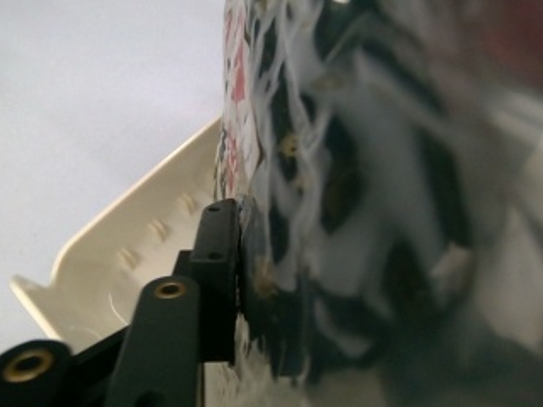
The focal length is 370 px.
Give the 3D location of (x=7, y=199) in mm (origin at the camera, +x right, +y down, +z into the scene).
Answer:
(-186, -3, 246)

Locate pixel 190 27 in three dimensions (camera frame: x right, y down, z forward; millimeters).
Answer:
(-75, -164, 338)

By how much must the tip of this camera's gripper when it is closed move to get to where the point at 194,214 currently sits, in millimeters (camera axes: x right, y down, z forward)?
(-52, 1, 129)

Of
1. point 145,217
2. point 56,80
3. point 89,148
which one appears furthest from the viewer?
point 56,80

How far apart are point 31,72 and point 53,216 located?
150mm

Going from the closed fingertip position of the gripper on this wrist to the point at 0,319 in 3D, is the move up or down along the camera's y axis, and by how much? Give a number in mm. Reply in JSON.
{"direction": "down", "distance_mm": 63}

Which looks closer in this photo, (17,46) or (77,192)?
(77,192)

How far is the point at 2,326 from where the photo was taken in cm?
20.6

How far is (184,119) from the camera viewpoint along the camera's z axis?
0.287 meters

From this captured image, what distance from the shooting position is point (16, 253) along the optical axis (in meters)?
0.228

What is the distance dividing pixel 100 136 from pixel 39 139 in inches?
1.86

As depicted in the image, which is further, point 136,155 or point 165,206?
point 136,155

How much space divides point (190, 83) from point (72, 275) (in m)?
0.188

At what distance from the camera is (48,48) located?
31.9 centimetres

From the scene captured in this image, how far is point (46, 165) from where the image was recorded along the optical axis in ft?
0.856

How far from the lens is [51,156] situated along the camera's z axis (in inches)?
10.43

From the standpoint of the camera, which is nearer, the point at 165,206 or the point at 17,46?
the point at 165,206

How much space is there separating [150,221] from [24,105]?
0.565ft

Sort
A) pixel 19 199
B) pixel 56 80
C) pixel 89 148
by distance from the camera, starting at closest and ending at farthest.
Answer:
pixel 19 199 < pixel 89 148 < pixel 56 80

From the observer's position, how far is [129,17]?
0.342 m

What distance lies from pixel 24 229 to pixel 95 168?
0.205 ft

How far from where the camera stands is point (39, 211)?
24.3 cm

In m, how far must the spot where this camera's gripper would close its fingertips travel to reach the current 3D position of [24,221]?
0.211

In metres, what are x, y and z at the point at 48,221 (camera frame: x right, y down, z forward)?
(-0.152, 0.012, 0.240)

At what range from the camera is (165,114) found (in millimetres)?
289

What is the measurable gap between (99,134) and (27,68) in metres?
0.107
